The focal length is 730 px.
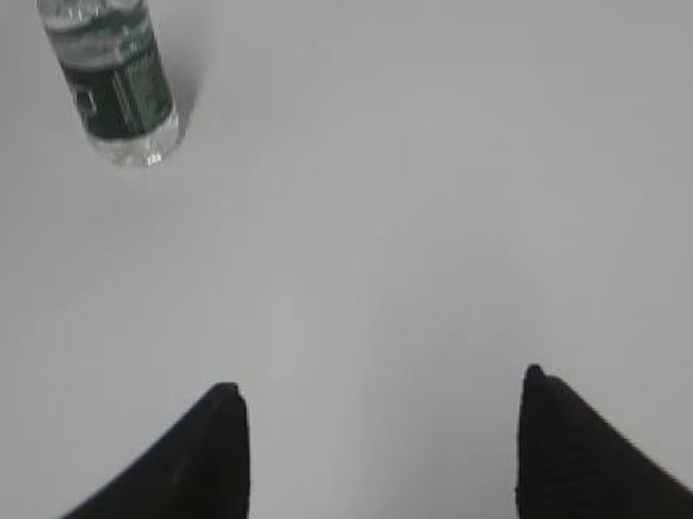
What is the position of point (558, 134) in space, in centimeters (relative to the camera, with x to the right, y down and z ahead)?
(14.5, -8.6, 49.2)

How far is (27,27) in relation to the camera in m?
0.60

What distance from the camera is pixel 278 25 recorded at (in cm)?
58.6

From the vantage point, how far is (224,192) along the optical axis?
0.47 metres

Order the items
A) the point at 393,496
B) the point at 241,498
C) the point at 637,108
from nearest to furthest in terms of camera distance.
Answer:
the point at 241,498 → the point at 393,496 → the point at 637,108

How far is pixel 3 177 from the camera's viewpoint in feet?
1.61

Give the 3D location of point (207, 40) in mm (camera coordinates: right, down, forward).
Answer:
(-107, -170, 577)

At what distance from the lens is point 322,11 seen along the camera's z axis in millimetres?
596

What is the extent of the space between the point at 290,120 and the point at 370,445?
0.817 ft

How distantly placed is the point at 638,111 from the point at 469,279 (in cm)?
19.4

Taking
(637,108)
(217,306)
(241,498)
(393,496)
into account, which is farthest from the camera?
(637,108)

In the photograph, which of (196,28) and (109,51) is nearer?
(109,51)

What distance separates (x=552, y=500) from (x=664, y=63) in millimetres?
514

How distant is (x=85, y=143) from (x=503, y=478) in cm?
35.1

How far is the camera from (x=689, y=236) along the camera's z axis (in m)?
0.43

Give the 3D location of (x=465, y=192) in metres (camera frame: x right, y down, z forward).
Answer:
(0.076, -0.043, 0.463)

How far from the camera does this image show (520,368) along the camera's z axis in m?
0.38

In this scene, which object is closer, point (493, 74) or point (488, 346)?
point (488, 346)

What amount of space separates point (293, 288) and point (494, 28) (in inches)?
11.32

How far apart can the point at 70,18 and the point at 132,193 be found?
0.11 metres

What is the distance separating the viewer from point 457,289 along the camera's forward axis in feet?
1.36

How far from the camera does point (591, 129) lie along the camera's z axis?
49.4 centimetres

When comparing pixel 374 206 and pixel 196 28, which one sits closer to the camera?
pixel 374 206
